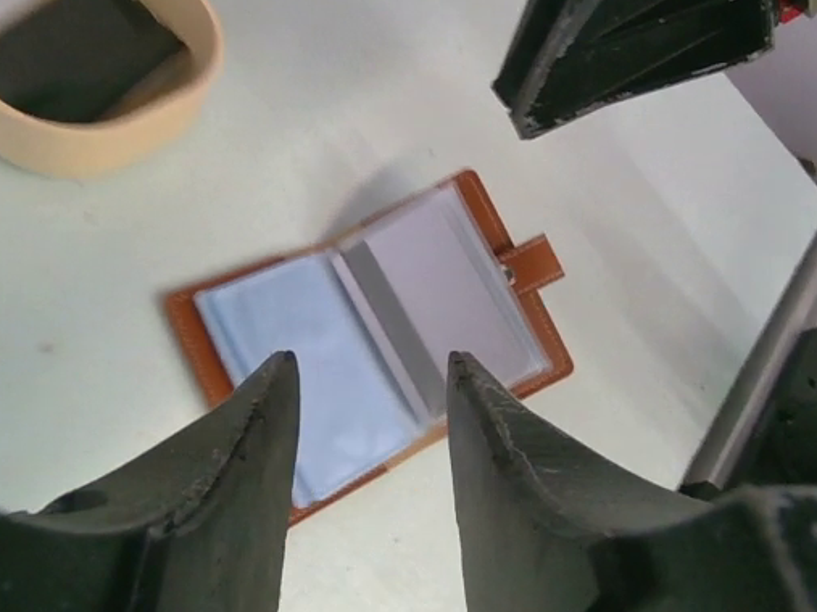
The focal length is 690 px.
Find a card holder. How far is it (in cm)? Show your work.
Pixel: (524, 266)
Endpoints: (336, 238), (436, 438)
Apparent span = √((436 - 336)² + (438 - 238)²) = 224 px
Actual span ≈ 10.0 cm
Depth = focal length × actual span / apparent span = 690 × 10.0 / 224 = 30.8 cm
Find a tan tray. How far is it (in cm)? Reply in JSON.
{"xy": [55, 148], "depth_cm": 25.2}
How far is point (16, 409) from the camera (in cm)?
24.2
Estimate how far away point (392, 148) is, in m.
0.363
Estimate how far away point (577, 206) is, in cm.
41.2
